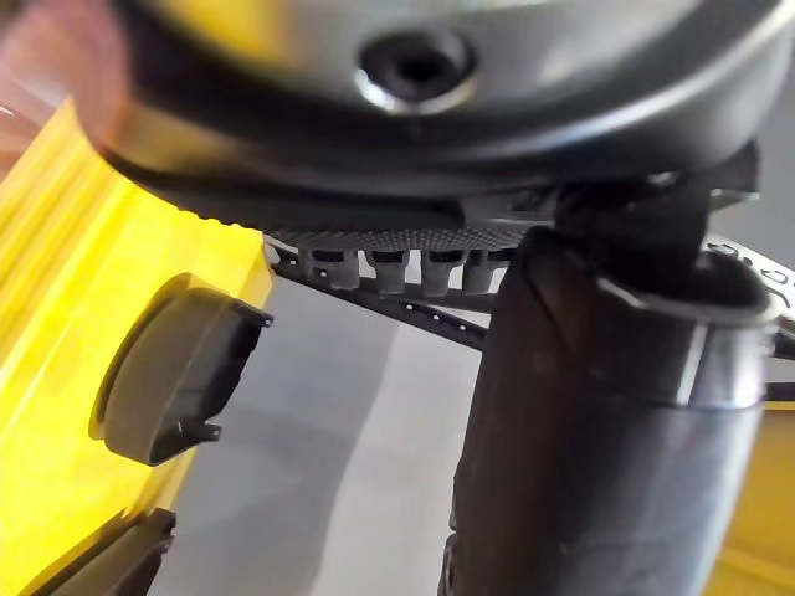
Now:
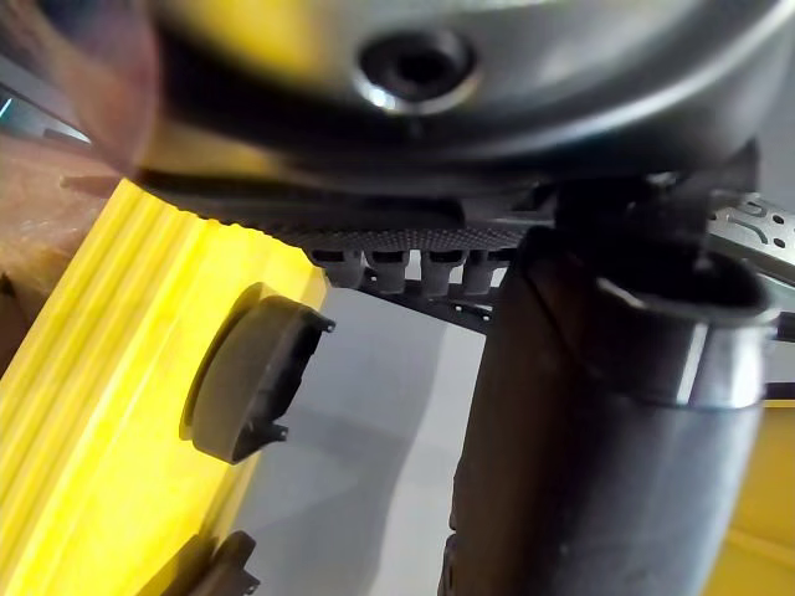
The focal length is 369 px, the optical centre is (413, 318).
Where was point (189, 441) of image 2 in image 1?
[100, 440]
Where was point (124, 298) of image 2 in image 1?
[15, 290]
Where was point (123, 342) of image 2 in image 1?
[12, 338]
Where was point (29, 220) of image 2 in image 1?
out of view
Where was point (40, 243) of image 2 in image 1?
out of view
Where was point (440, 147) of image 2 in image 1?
on the gripper
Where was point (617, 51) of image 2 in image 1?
on the gripper
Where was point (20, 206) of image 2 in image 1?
out of view
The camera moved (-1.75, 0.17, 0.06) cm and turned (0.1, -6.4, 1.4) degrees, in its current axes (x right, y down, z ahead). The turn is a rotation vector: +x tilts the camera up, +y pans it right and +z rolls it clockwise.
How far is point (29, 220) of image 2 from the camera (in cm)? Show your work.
In image 1: out of view, so can't triangulate
Depth by eye ≈ 33.1 cm
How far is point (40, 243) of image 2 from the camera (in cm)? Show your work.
In image 1: out of view, so can't triangulate
Depth by eye ≈ 32.0 cm
